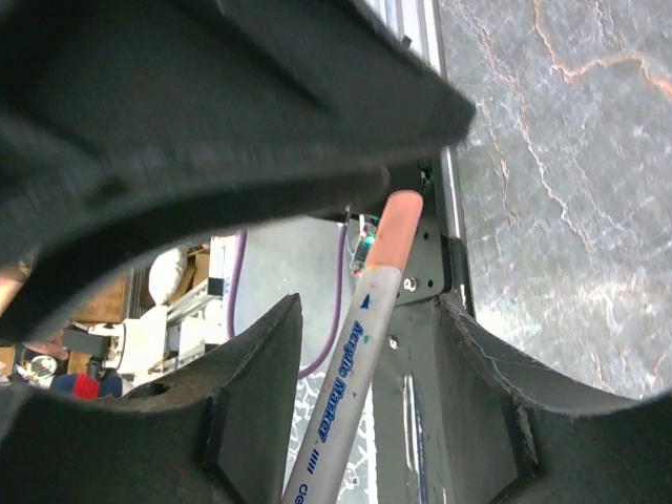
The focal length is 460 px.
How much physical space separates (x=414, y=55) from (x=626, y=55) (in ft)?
0.757

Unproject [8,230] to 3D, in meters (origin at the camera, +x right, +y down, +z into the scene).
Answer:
(-0.046, -0.003, 0.068)

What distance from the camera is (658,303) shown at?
0.725ft

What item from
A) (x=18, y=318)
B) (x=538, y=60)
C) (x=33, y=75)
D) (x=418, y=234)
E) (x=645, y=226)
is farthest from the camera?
(x=418, y=234)

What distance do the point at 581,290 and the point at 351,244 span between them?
0.247m

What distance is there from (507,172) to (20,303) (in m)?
0.289

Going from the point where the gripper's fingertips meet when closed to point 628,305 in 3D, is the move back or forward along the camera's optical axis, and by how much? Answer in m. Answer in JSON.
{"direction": "forward", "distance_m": 0.084}

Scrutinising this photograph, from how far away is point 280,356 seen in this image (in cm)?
11.0

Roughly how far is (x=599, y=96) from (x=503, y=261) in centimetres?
12.0

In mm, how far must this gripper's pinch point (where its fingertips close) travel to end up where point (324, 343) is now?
341

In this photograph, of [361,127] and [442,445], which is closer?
[361,127]

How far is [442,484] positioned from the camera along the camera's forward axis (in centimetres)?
32.2

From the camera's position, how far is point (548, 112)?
0.295m

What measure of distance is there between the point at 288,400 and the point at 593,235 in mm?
220

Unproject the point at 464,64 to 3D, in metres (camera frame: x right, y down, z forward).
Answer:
(0.108, -0.157, 0.372)

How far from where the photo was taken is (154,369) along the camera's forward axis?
3.013 ft

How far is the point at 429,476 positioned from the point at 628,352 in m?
0.177

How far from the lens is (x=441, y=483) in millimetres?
323

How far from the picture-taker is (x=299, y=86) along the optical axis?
0.091 metres

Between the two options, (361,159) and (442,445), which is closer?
(361,159)

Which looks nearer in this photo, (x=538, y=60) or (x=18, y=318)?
(x=18, y=318)

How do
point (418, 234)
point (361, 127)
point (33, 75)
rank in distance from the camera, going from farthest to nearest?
point (418, 234), point (361, 127), point (33, 75)

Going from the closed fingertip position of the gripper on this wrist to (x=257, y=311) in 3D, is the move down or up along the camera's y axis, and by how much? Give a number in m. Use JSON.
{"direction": "down", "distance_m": 0.065}

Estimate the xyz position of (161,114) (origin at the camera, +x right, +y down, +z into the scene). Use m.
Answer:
(-0.031, -0.024, 0.083)

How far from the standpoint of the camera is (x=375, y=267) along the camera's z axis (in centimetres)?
14.6

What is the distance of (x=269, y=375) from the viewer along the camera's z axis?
97mm

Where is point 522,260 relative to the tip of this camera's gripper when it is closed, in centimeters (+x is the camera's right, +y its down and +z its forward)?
(11.5, -1.1, 14.6)
